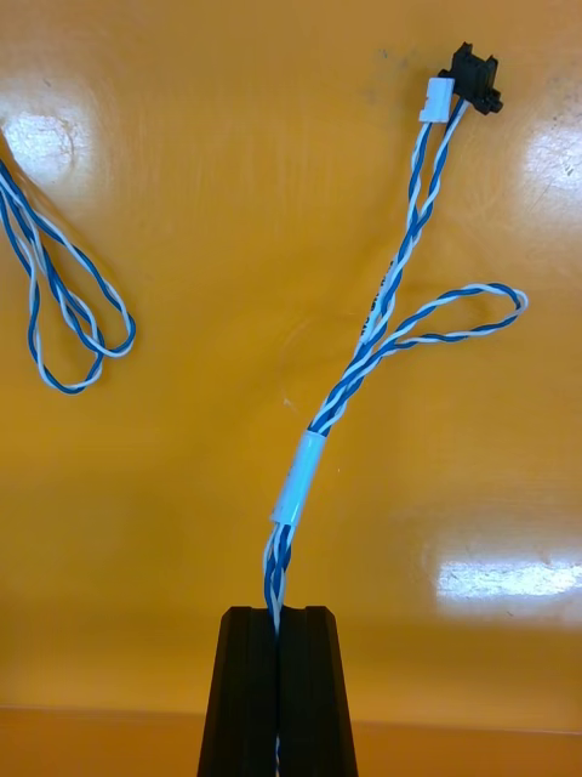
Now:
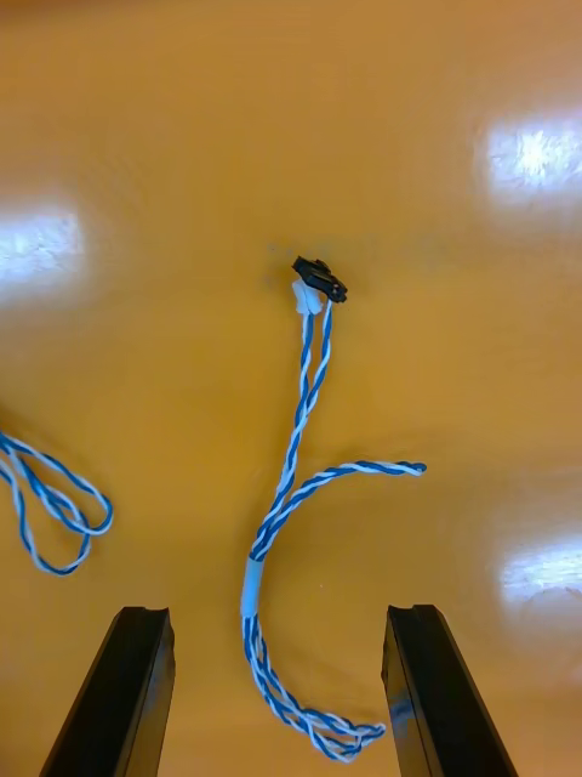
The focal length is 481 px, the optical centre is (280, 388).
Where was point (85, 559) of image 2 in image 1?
[94, 382]
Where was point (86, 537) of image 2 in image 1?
[99, 357]
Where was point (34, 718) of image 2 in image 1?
[0, 555]
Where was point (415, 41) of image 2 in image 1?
out of view
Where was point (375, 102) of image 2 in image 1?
out of view
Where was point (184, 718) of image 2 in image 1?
[160, 583]
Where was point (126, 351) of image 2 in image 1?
[192, 146]
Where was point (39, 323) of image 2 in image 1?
[99, 89]
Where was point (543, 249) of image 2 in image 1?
out of view
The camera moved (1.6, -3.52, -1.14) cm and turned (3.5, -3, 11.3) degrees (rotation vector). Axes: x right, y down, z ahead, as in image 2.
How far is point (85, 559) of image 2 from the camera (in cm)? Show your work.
In image 1: (94, 382)
Lens distortion: small
With the camera's turn undone = (94, 382) rotated by (-3.5, 3, -11.3) degrees = (127, 445)
Disparity in y = 445 − 559 = -114 px
Pixels from centre = 445 − 388 = 57 px
Depth = (focal length × move down − pixels from centre × move ahead) ÷ disparity = (481 × (-3.52) − 57 × (-1.14)) ÷ (-114) = (-1693.12 − (-64.98)) ÷ (-114) = -1628.14 ÷ (-114) = 14.3 cm
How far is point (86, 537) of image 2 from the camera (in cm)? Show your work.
In image 1: (99, 357)
Lens distortion: small
With the camera's turn undone = (99, 357) rotated by (-3.5, 3, -11.3) degrees = (127, 419)
Disparity in y = 419 − 537 = -118 px
Pixels from centre = 419 − 388 = 31 px
Depth = (focal length × move down − pixels from centre × move ahead) ÷ disparity = (481 × (-3.52) − 31 × (-1.14)) ÷ (-118) = (-1693.12 − (-35.34)) ÷ (-118) = -1657.78 ÷ (-118) = 14.0 cm
